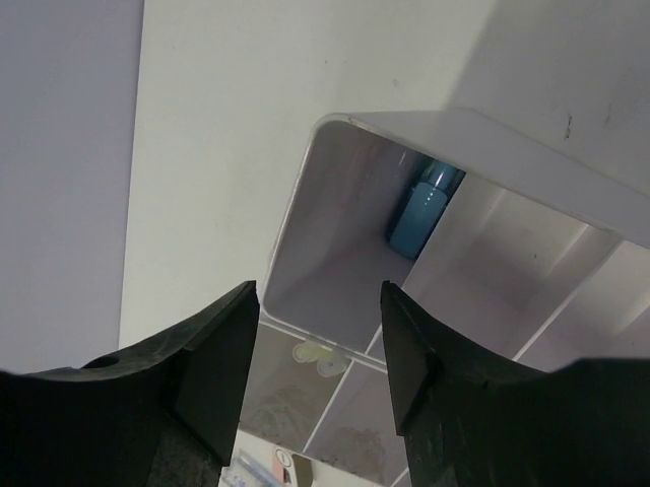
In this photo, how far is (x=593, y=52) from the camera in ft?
0.619

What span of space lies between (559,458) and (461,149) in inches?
4.63

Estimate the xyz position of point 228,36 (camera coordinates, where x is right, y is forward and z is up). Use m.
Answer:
(-0.085, 0.316, 0.163)

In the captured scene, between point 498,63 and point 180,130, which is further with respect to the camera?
point 180,130

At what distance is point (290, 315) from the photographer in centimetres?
17.8

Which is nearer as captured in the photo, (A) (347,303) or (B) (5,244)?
(A) (347,303)

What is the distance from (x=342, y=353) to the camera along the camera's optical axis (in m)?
0.175

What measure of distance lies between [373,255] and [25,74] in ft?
1.085

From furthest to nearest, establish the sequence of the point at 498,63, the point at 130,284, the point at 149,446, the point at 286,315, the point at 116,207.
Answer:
the point at 130,284 > the point at 116,207 > the point at 498,63 > the point at 286,315 > the point at 149,446

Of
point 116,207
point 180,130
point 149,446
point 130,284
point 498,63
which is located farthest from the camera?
point 130,284

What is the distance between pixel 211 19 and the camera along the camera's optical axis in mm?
320

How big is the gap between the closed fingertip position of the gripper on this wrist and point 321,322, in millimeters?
36

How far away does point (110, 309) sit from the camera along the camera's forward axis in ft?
1.888

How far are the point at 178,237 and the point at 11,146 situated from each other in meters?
0.166

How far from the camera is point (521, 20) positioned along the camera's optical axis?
0.201 metres

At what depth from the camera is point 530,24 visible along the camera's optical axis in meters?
0.199

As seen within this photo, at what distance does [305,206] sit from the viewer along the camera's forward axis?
0.501 ft

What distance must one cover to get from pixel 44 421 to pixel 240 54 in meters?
0.320

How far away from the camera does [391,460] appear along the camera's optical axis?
9.44 inches

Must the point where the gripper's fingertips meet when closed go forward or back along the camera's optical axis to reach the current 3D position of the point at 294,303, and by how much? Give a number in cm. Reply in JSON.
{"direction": "forward", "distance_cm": 3.3}

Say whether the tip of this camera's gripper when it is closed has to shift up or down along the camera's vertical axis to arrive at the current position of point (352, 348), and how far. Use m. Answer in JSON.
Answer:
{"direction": "down", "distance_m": 0.028}

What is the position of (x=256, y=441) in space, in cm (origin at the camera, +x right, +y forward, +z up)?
(-9.2, 47.1, -24.0)

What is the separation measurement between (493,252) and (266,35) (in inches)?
8.80

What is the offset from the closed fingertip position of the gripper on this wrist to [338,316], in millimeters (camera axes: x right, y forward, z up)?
(8, 37, -16)

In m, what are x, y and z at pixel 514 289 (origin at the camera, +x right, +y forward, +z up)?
(0.110, 0.241, -0.030)

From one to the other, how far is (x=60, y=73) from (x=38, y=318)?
0.303 meters

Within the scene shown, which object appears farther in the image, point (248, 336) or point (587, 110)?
point (587, 110)
